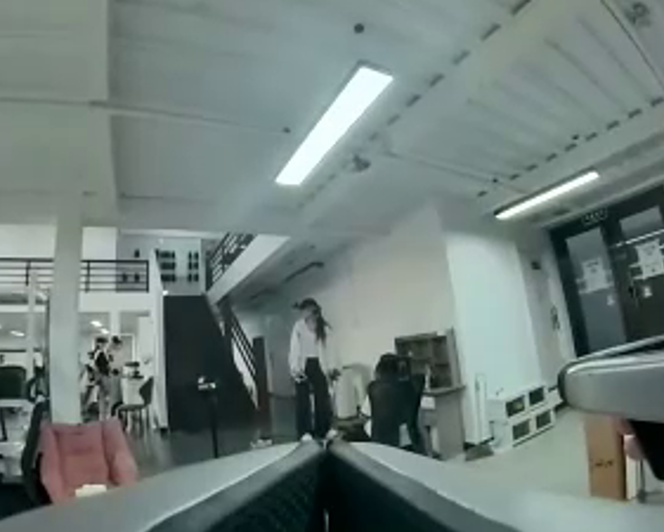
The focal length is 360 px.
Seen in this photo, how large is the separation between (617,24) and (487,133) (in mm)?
1365

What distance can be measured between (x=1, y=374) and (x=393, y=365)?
3.009m

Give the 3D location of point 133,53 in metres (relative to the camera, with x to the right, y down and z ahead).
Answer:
(-1.095, -1.184, 1.653)

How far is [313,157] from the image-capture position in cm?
223.8

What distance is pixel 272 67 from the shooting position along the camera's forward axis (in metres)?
1.956

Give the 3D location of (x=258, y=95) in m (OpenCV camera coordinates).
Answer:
(-0.475, -1.116, 2.178)

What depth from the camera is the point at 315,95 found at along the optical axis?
2.252 metres

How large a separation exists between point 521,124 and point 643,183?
248.1 cm

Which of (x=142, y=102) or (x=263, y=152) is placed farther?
(x=263, y=152)

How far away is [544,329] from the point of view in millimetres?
4469

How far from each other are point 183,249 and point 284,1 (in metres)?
6.304

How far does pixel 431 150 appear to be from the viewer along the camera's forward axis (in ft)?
10.170

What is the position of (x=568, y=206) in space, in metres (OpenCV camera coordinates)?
(3.156, -0.786, 4.270)

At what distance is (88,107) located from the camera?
1.678 m

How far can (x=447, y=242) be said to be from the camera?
12.829 ft

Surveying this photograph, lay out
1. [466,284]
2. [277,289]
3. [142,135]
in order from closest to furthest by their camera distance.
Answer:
[142,135] → [466,284] → [277,289]

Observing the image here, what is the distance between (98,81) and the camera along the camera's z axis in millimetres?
1559

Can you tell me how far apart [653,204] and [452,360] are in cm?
355.2

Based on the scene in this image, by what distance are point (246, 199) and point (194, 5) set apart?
227.5 cm

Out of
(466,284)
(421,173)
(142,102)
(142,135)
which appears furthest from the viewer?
(466,284)

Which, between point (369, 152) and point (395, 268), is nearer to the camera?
point (369, 152)

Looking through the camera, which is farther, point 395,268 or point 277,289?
point 277,289

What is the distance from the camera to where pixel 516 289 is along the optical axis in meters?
4.308
